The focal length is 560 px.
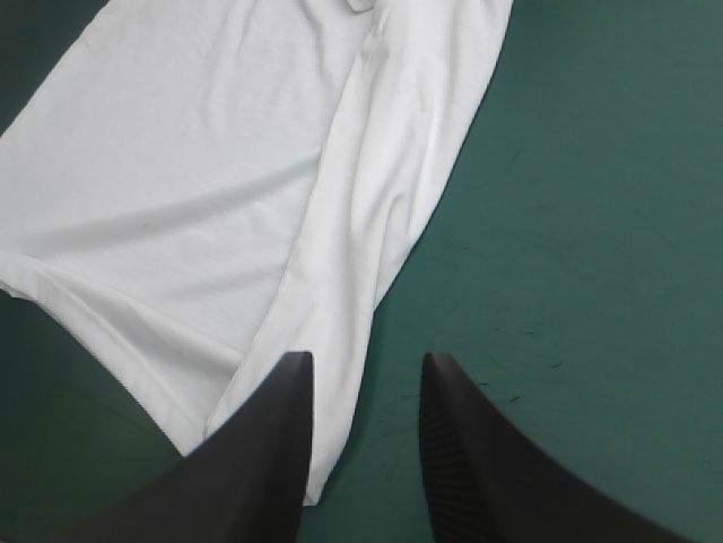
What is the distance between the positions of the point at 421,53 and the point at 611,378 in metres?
0.275

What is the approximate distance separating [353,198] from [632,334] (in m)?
0.197

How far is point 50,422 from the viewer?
0.378m

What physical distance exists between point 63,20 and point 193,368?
1.248ft

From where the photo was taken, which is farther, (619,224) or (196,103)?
(196,103)

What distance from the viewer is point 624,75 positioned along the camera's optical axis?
407mm

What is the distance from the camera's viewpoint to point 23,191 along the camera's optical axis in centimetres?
46.2

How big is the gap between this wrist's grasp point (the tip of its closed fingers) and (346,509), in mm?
234

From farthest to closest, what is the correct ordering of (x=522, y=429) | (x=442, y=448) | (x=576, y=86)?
(x=576, y=86) > (x=522, y=429) > (x=442, y=448)

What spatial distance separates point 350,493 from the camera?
12.83 inches

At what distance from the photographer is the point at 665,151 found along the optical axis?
0.376 m

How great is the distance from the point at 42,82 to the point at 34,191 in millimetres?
117

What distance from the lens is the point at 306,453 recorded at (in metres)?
0.112

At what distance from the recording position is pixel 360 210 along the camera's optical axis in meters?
0.389

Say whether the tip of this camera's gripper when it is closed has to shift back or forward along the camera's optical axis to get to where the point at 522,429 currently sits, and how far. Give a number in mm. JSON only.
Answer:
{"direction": "forward", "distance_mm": 201}

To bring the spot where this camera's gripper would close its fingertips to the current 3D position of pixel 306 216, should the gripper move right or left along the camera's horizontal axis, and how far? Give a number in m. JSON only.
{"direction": "left", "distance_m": 0.040}

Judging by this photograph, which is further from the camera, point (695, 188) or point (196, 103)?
point (196, 103)

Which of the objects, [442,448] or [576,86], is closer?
[442,448]

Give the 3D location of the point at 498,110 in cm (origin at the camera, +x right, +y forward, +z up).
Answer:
(10.2, 41.4, 9.9)

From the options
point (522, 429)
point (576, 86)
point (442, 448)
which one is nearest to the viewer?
point (442, 448)

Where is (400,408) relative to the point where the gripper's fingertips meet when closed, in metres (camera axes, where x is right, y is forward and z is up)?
(0.023, 0.218, -0.068)

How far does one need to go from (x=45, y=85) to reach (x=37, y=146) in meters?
0.066

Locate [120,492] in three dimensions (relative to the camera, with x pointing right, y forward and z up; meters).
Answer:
(-0.149, 0.351, -0.154)

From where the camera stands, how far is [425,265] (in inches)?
14.78

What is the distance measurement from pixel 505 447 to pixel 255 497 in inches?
1.44

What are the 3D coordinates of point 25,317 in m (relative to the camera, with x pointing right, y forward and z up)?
(-0.247, 0.416, -0.054)

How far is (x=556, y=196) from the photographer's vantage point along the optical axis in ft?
1.240
